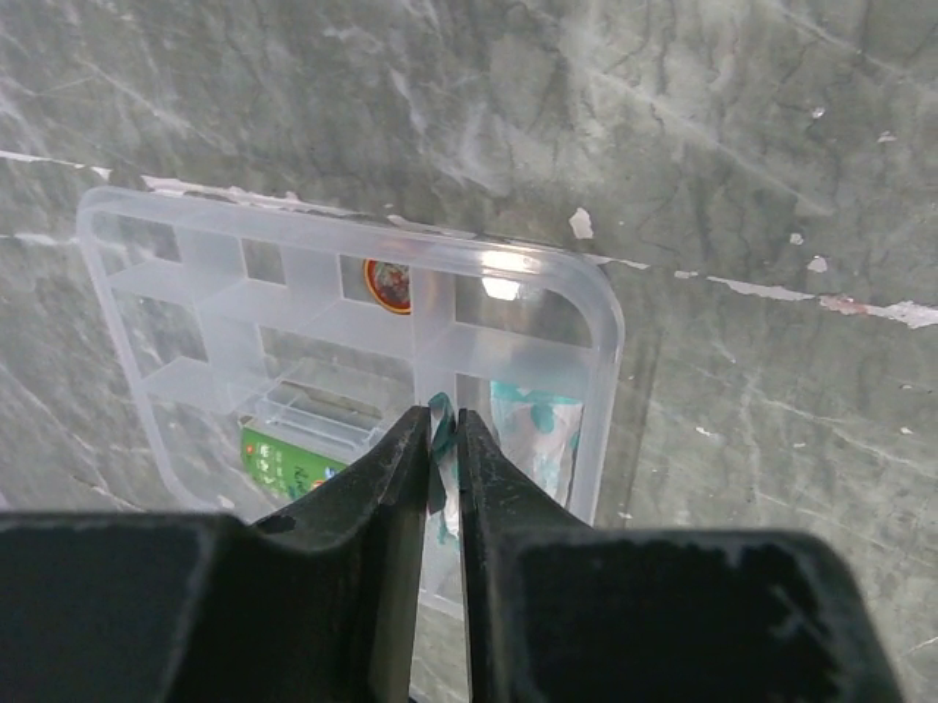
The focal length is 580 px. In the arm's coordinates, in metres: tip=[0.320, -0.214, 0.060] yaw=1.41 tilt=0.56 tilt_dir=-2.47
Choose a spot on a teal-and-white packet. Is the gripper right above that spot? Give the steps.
Teal-and-white packet: at (535, 441)
Where the gripper would land: (524, 361)
Error right in the image ≈ 0.006 m
Error up in the image ≈ -0.028 m
Image right, in the arm's axes = (cos(yaw), sin(yaw)) = (cos(1.41), sin(1.41)) = (0.160, 0.987)
Image up, in the arm's axes = (-sin(yaw), cos(yaw)) = (-0.987, 0.160)
Move = error right × image right + error up × image up = 0.006 × (0.160, 0.987) + (-0.028) × (-0.987, 0.160) = (0.029, 0.001) m
Goal = tip + move = (0.320, -0.214) + (0.029, 0.001) = (0.349, -0.213) m
Length of the move = √(0.029² + 0.001²) = 0.029 m
Lined up (within 0.02 m)? 0.029 ≥ 0.02, so no
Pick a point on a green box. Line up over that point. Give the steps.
Green box: at (295, 456)
Where the gripper would land: (524, 361)
Error right in the image ≈ -0.091 m
Error up in the image ≈ -0.058 m
Image right, in the arm's axes = (cos(yaw), sin(yaw)) = (cos(1.41), sin(1.41)) = (0.160, 0.987)
Image up, in the arm's axes = (-sin(yaw), cos(yaw)) = (-0.987, 0.160)
Move = error right × image right + error up × image up = -0.091 × (0.160, 0.987) + (-0.058) × (-0.987, 0.160) = (0.043, -0.099) m
Goal = tip + move = (0.320, -0.214) + (0.043, -0.099) = (0.363, -0.313) m
Length of the move = √(0.043² + (-0.099)²) = 0.108 m
Lined up before the move (within 0.02 m)? 0.108 ≥ 0.02, so no
